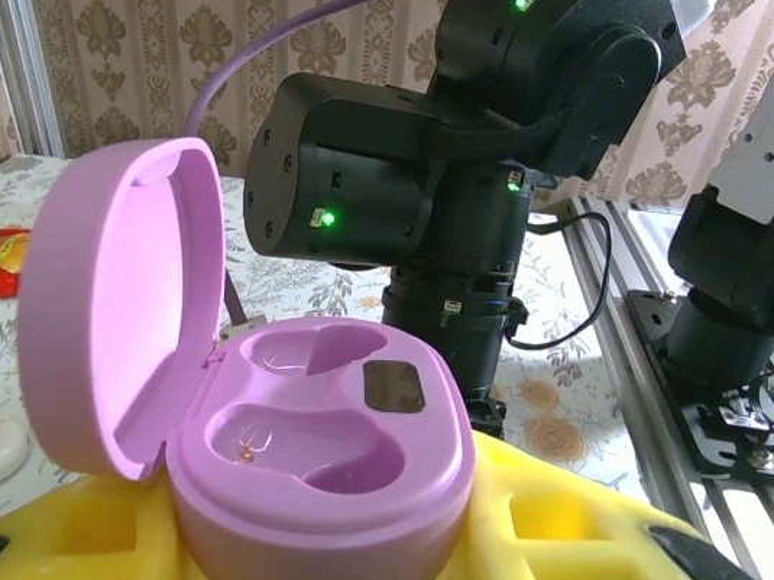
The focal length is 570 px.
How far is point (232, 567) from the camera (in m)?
0.06
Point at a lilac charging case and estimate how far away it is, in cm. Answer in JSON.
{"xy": [313, 441], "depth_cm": 7.3}
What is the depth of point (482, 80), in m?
0.22
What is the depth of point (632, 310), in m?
0.50
